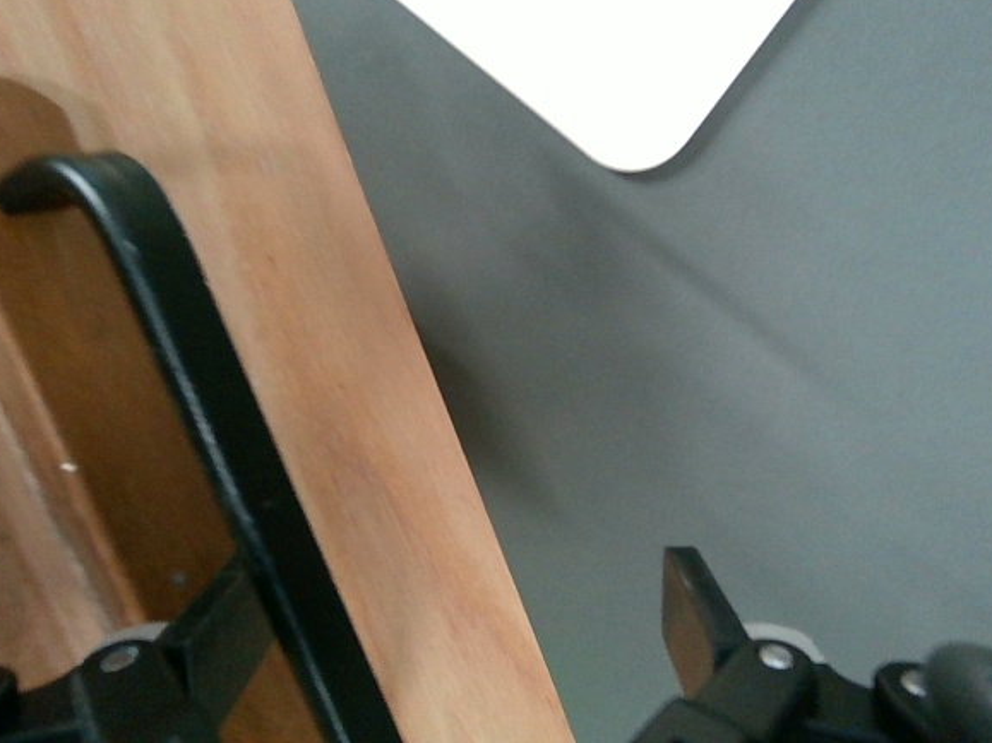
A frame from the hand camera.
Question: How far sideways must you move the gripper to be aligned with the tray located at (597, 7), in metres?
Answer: right: 0.05 m

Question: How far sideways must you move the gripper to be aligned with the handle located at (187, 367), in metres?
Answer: left: 0.05 m

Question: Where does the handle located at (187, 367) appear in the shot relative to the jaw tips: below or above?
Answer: above

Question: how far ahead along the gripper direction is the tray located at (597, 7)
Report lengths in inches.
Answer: 8 in

